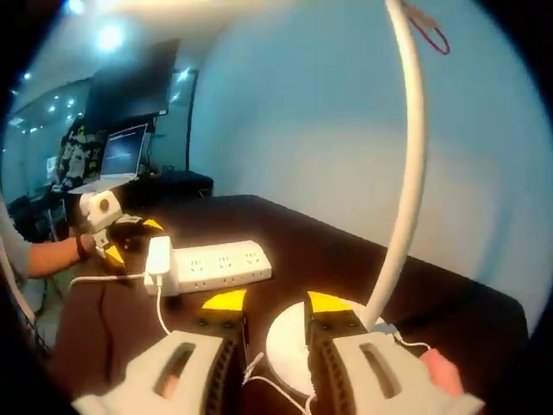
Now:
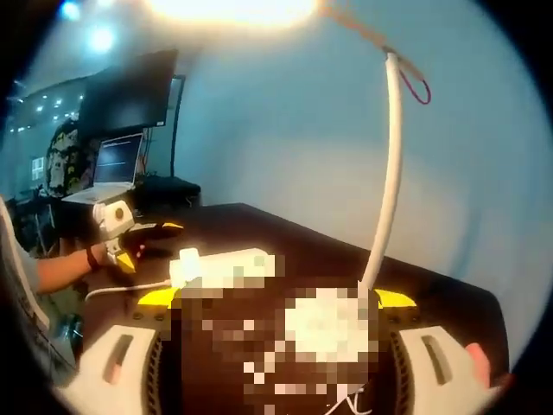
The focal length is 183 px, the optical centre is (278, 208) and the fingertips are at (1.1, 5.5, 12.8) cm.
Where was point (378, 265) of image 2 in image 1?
[400, 269]
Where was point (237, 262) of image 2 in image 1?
[224, 255]
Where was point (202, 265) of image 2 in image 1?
[180, 258]
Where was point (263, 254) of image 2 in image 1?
[255, 247]
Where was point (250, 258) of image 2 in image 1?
[239, 251]
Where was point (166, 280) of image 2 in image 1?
[143, 272]
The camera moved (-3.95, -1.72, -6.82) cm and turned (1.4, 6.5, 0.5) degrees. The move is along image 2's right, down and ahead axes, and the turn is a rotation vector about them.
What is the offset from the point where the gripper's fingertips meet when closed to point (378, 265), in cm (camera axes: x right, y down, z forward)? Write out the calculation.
Match in image 1: (400, 269)
Lens distortion: too large to triangulate
Depth by eye: about 19.3 cm
Right of the camera: about 12.3 cm
Down from the camera: about 7.0 cm
From the fingertips = (right, down, depth) - fingertips = (12.3, 7.0, 19.3) - (1.1, 5.5, 12.8) = (11.2, 1.5, 6.5) cm
Would the fingertips close on that exact spot? no
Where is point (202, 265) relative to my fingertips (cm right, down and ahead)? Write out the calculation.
Match in image 1: (180, 258)
Lens distortion: too large to triangulate
Depth by eye: about 29.1 cm
Right of the camera: about -13.3 cm
Down from the camera: about 10.0 cm
From the fingertips = (right, down, depth) - fingertips = (-13.3, 10.0, 29.1) - (1.1, 5.5, 12.8) = (-14.4, 4.5, 16.3) cm
Would the fingertips close on that exact spot? no
